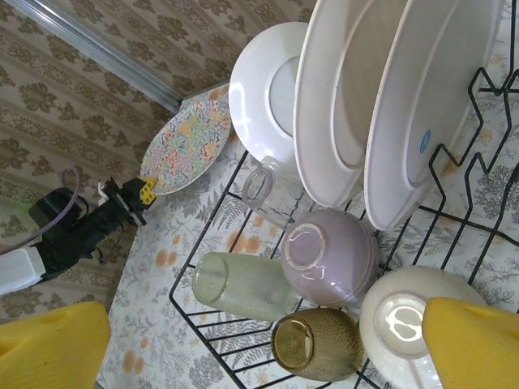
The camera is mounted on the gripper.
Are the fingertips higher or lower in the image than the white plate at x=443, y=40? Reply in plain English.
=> The fingertips are lower in the image.
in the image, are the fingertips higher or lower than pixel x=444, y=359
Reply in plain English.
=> The fingertips are higher in the image.
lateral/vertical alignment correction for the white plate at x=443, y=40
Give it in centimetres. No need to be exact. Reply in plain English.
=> Aligning the claw with the white plate at x=443, y=40 in the tool frame takes 12 centimeters right and 8 centimeters up.
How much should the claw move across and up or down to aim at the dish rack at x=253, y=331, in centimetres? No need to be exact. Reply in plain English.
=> Before approaching the dish rack at x=253, y=331, the arm must first move 1 centimeter left and 29 centimeters down.
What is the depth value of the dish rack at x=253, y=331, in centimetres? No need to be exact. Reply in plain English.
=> The dish rack at x=253, y=331 is at a depth of 44 centimeters.
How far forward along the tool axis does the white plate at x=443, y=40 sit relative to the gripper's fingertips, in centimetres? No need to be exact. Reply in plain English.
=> Along where the gripper points, the separation between its tips and the white plate at x=443, y=40 is 15 centimeters.
